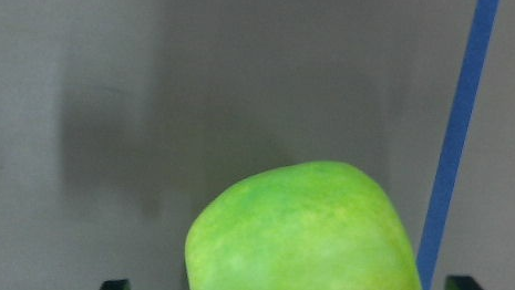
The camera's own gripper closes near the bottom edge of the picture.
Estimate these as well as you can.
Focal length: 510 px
> my fingertips and the lime green apple: how far apart? In millimetres, please. Format: JSON
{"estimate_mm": 21}
